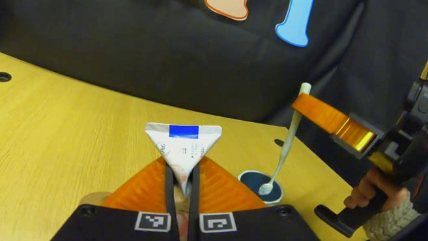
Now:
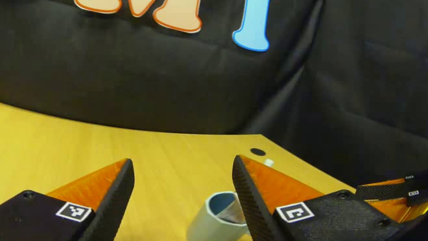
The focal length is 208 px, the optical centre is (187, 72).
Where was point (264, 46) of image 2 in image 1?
[303, 41]
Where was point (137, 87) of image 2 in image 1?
[180, 66]
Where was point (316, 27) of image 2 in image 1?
[354, 31]
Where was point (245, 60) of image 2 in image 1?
[284, 53]
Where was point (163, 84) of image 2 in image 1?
[205, 66]
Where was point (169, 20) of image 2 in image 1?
[219, 6]
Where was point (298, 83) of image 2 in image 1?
[329, 83]
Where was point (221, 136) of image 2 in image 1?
[250, 123]
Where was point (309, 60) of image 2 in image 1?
[343, 62]
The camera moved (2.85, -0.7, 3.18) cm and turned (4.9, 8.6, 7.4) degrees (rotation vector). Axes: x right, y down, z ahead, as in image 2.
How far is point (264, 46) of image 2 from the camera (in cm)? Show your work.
Match in image 1: (303, 41)
Lens distortion: too large to triangulate
Depth by eye ≈ 70.4 cm
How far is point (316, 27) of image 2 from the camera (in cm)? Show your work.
Match in image 1: (354, 31)
Lens distortion: too large to triangulate
Depth by eye ≈ 83.8 cm
